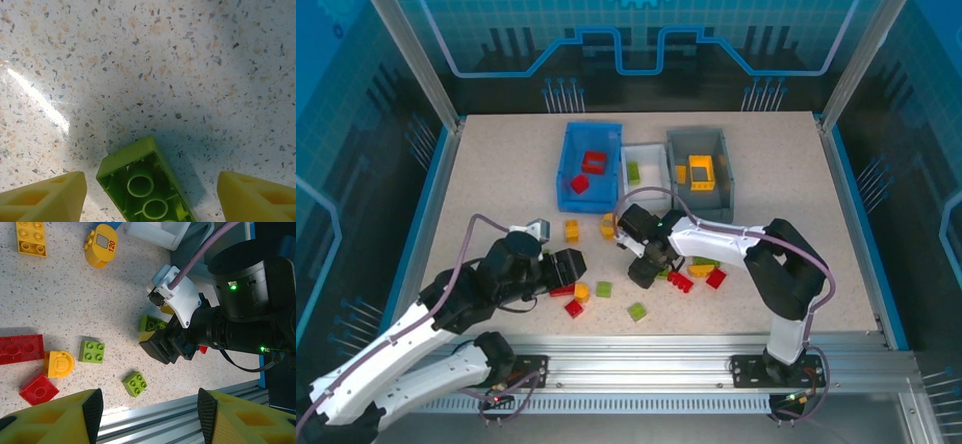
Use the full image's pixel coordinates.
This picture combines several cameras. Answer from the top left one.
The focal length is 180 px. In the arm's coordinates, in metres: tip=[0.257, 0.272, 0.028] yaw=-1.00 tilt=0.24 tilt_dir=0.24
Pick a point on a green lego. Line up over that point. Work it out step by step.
Green lego: pixel (144, 186)
Going straight down, the gripper lands at: (151, 179)
Gap right in the picture ≈ -0.004 m
Gap up in the picture ≈ -0.002 m
Picture right, in the arm's axes = (cos(yaw), sin(yaw)) = (cos(-1.00), sin(-1.00)) = (0.540, -0.841)
Picture up, in the arm's axes = (-sin(yaw), cos(yaw)) = (0.841, 0.540)
Move = gap right · picture right + gap up · picture up = -0.004 · (0.540, -0.841) + (-0.002) · (0.841, 0.540) = (-0.004, 0.002) m
Goal = tip + move = (0.257, 0.272) + (-0.004, 0.002) = (0.253, 0.274) m
Length of the move = √((-0.004)² + 0.002²) = 0.004 m
Lined up before moving (within 0.02 m)? 0.004 < 0.02, so yes
